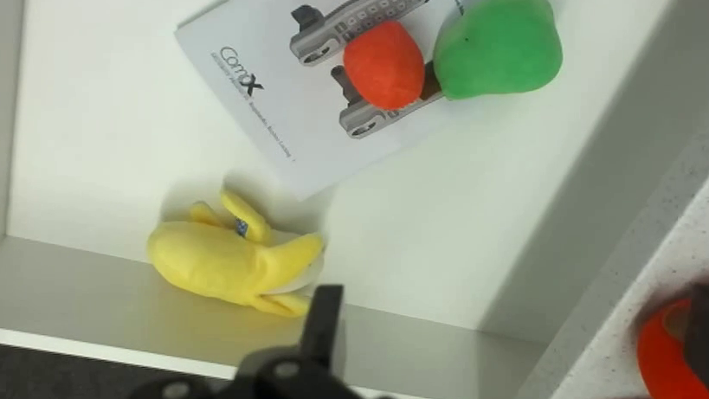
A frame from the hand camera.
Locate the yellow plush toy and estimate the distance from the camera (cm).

x=222, y=258, 43.1 centimeters

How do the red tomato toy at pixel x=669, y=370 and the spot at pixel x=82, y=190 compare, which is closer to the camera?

Pretty sure it's the red tomato toy at pixel x=669, y=370.

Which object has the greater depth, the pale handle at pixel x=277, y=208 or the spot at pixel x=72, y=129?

I don't see any pale handle in this image.

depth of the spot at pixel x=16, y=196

Somewhere near 44.2 centimeters.

